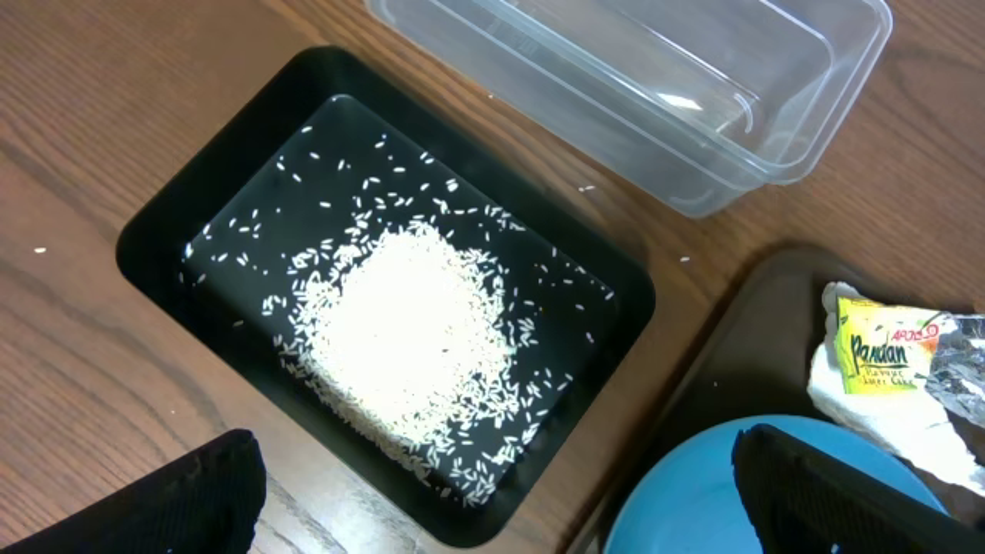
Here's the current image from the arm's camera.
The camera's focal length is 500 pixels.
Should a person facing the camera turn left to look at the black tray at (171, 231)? no
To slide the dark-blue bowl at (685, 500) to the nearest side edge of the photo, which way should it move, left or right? right
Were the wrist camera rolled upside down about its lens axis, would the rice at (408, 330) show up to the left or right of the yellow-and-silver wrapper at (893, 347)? right
